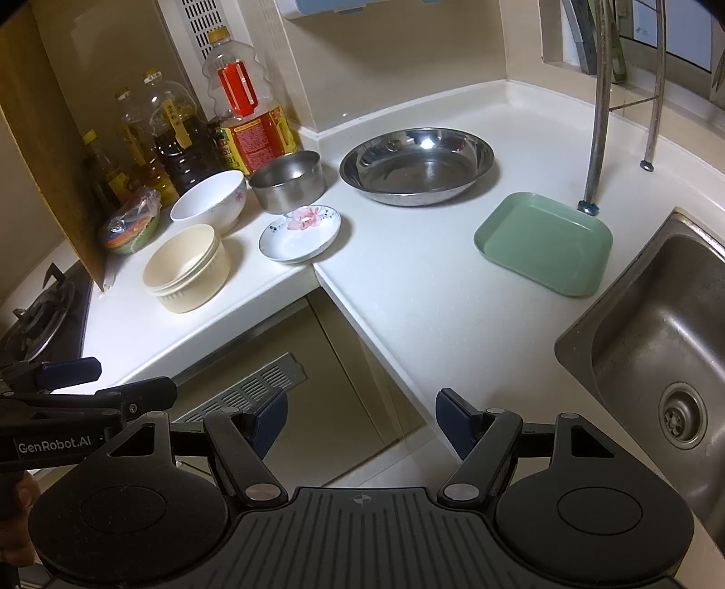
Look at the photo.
- What's the depth to the spot at pixel column 421, row 495?
- 5.6 centimeters
- Which of the spot at pixel column 452, row 200 and the spot at pixel column 523, row 432 is at the greater distance from the camera?
- the spot at pixel column 452, row 200
- Tell me the distance between the spot at pixel column 523, row 432 and the spot at pixel column 421, row 495.
- 4.3 centimeters
- what is distance of the spot at pixel column 492, row 48 to the camera
- 51.8 centimeters
- Depth to the spot at pixel column 439, row 523, please.
- 4.8 centimeters
- Measure how far the spot at pixel column 412, row 82 and the spot at pixel column 452, row 200 are from each other.
- 29.7 centimeters
- Does the spot at pixel column 366, row 187 lie farther from the camera than the spot at pixel column 412, row 82?
- no
